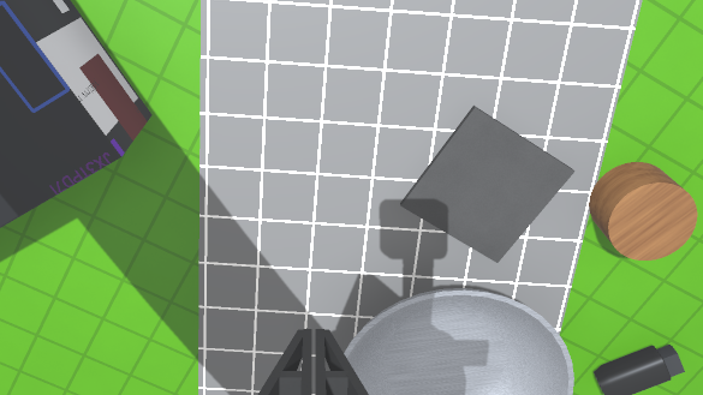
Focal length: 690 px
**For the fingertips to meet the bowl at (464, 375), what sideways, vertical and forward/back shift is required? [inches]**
right by 3.6, down by 6.8 and forward by 8.2

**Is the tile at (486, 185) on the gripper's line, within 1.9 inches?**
no

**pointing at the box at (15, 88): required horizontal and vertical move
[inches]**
left by 5.0 and up by 0.8

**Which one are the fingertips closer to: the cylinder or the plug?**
cylinder

